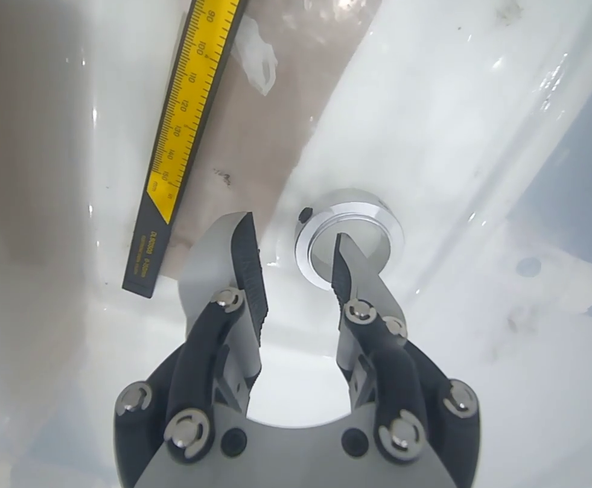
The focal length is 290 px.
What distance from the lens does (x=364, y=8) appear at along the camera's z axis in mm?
94

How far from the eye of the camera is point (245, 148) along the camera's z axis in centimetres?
12.0

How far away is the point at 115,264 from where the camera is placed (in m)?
0.151

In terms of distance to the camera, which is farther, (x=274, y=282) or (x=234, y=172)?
(x=274, y=282)

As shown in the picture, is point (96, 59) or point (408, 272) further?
point (408, 272)

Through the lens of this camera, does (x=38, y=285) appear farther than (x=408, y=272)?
No

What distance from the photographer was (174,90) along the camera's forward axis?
99 millimetres

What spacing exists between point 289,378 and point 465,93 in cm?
19.2

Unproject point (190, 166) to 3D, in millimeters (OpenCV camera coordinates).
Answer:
(-43, -32, 117)

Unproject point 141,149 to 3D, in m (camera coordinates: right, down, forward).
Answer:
(-0.065, -0.040, 0.119)

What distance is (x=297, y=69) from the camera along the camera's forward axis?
104mm

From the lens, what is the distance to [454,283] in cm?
15.8

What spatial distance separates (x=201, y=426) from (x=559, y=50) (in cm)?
16.8

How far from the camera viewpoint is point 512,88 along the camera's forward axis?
107 mm

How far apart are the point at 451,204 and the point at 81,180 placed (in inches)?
6.58

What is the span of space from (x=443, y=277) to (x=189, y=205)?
13.6cm

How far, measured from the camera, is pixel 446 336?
18.0 cm

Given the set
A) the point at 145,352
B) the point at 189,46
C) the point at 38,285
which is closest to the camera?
the point at 189,46

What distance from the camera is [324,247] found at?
0.446ft

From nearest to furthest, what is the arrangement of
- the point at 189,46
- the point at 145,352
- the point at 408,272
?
the point at 189,46, the point at 408,272, the point at 145,352

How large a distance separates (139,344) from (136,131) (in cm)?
13.9

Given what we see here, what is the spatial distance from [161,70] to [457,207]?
0.138m

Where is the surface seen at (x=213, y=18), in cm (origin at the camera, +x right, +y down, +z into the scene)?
(-2.6, -7.2, 8.7)
